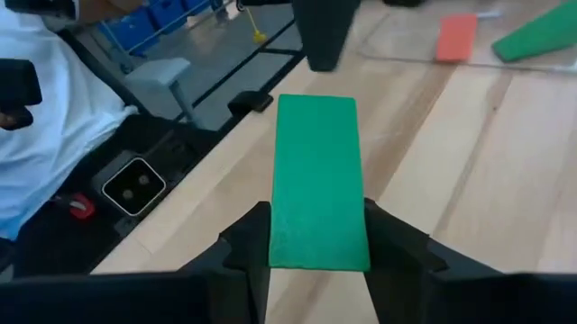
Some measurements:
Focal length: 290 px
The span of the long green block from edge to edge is 30 millimeters.
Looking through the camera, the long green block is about 97 millimeters away.
